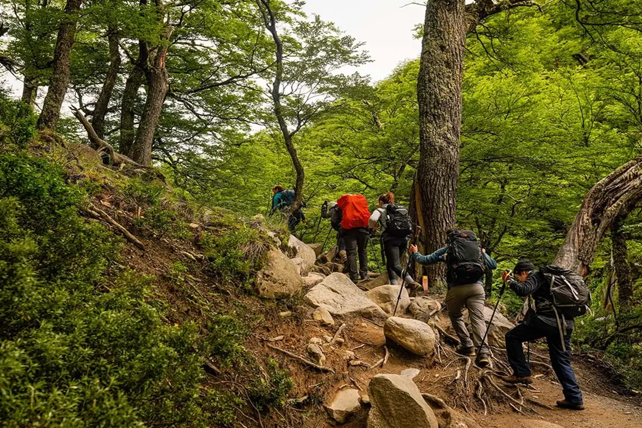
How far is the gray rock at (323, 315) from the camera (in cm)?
484.8
